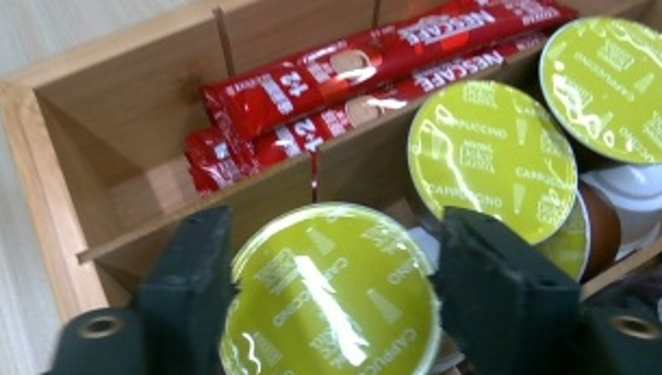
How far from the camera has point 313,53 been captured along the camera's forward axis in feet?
0.624

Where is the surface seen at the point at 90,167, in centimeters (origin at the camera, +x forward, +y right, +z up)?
(17.9, -9.5, 0.8)

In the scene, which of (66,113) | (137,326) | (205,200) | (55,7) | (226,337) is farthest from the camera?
(55,7)

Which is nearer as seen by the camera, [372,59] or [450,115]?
[450,115]

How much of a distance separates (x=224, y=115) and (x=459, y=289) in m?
0.120

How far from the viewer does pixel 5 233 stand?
20.2 cm

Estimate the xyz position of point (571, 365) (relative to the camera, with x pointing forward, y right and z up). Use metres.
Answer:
(0.069, 0.034, -0.026)

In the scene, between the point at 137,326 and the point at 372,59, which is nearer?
the point at 137,326

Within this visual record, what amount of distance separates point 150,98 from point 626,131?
0.528 ft

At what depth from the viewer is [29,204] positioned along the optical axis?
127 millimetres

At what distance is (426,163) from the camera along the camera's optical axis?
0.138m

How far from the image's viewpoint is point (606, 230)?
15.3cm

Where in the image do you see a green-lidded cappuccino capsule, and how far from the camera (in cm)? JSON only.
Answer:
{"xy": [328, 317], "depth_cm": 8.7}

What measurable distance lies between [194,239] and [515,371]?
0.056 metres

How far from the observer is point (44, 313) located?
0.184 m

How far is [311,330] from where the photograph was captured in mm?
86

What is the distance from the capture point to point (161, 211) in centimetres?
20.2

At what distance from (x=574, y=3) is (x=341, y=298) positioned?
179 millimetres
